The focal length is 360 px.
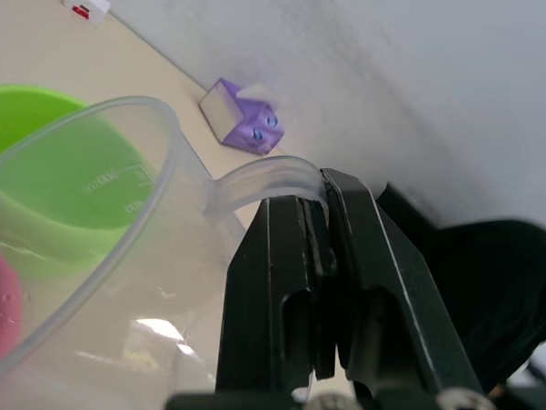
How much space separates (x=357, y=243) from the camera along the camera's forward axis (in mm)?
63

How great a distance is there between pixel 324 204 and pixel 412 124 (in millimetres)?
811

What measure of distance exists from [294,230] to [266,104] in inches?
26.17

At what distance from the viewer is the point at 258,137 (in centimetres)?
68.2

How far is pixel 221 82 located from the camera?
635mm

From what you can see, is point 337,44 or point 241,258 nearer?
point 241,258

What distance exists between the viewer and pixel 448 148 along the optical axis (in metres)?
0.83

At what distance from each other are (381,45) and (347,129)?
209mm

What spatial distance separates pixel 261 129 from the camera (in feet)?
2.17

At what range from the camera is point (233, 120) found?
62.4cm

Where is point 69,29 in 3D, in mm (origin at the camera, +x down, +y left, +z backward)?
(-232, 269, -465)

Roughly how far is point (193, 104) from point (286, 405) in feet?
2.08

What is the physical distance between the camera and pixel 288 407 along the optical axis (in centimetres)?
5.2

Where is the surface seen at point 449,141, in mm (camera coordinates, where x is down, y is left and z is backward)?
(-149, -412, -819)

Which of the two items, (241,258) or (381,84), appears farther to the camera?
(381,84)

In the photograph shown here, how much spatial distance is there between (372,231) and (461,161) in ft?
2.96

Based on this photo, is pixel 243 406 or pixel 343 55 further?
pixel 343 55

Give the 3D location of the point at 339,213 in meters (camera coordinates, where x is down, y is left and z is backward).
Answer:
(0.002, -0.013, -0.069)

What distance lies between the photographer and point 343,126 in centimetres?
84.2

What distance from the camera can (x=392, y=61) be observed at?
70.7cm

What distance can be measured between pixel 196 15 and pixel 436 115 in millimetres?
542
